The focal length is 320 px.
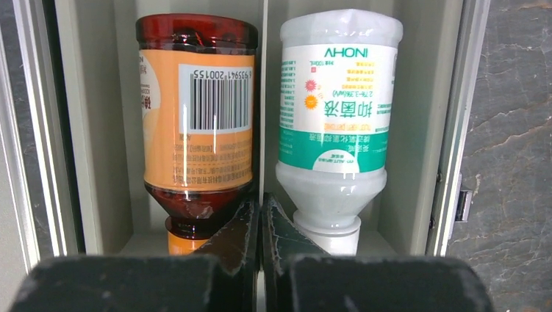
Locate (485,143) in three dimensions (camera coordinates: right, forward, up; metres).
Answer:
(0.165, 0.256, 0.010)

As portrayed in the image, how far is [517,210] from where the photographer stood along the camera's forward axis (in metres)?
0.273

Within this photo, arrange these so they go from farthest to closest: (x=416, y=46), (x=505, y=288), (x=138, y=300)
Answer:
(x=505, y=288), (x=416, y=46), (x=138, y=300)

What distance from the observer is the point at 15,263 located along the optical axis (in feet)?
0.778

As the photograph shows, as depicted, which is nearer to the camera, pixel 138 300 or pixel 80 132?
pixel 138 300

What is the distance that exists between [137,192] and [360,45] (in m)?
0.121

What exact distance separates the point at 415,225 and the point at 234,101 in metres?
0.093

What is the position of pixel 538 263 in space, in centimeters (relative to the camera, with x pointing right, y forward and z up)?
(23.4, 28.8, -9.7)

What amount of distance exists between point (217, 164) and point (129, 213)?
0.068 metres

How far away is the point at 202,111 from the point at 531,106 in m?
0.267

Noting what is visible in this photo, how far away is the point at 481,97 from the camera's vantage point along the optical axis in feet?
0.811

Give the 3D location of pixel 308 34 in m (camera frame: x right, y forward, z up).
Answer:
(0.011, 0.112, 0.042)

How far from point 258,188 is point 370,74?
6.7 cm

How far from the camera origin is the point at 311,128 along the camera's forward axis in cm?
11.7

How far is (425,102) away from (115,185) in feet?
0.446

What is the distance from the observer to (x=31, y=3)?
100 mm

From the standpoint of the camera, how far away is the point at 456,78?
120 mm

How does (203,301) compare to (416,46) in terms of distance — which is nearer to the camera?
(203,301)

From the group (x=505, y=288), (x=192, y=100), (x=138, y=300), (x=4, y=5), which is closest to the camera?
(x=138, y=300)

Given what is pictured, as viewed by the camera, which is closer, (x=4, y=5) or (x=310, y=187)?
(x=310, y=187)

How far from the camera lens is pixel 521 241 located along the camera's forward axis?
281 mm

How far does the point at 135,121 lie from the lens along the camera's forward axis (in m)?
0.148

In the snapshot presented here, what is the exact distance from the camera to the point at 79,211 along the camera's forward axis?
121mm
